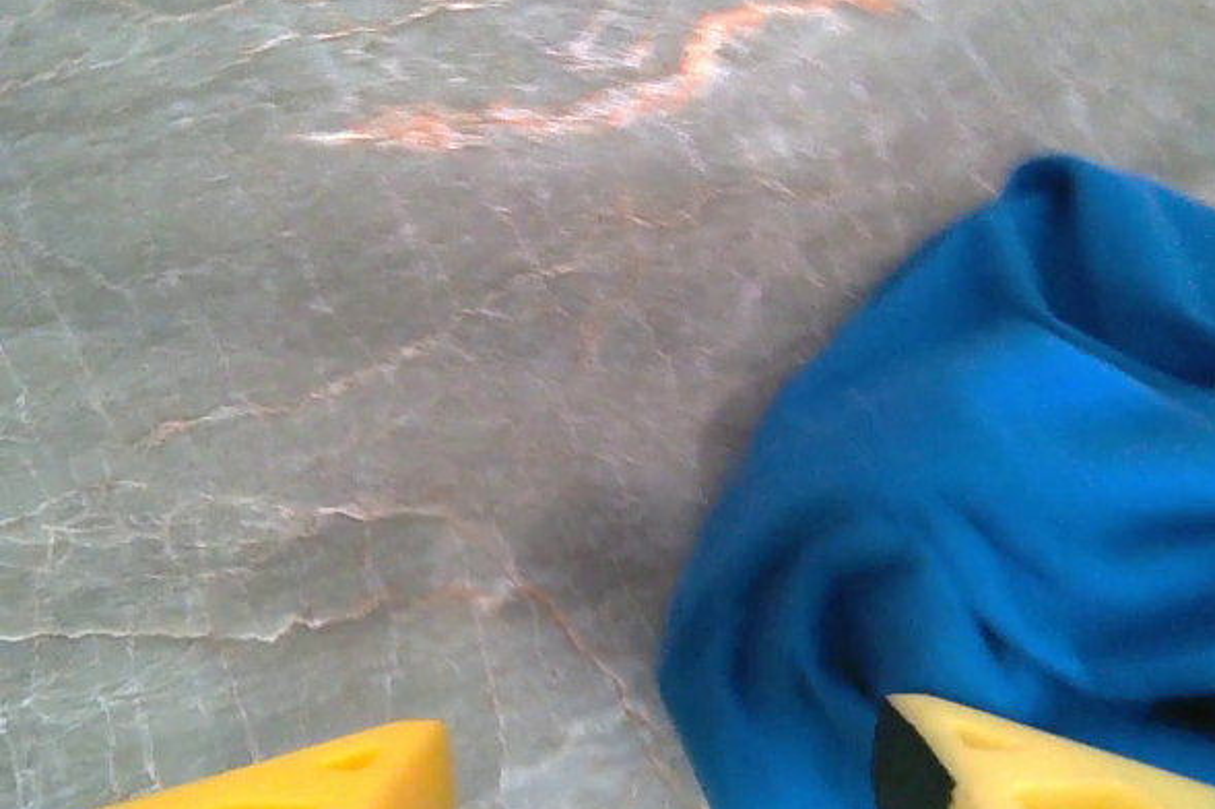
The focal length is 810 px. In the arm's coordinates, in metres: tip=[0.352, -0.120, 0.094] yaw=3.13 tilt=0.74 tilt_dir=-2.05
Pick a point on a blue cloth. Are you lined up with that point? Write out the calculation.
Blue cloth: at (1028, 500)
Spot straight below the gripper: (518, 679)
Error right in the picture ≈ 0.074 m
Error up in the picture ≈ 0.031 m
Picture right, in the arm's axes = (cos(yaw), sin(yaw)) = (cos(3.13), sin(3.13)) = (-1.000, 0.012)
Picture up, in the arm's axes = (-sin(yaw), cos(yaw)) = (-0.012, -1.000)
Move = error right × picture right + error up × picture up = 0.074 × (-1.000, 0.012) + 0.031 × (-0.012, -1.000) = (-0.074, -0.030) m
New position = tip + move = (0.352, -0.120) + (-0.074, -0.030) = (0.278, -0.150) m
Length of the move = √((-0.074)² + (-0.030)²) = 0.080 m
Lined up (within 0.02 m)? 0.080 ≥ 0.02, so no
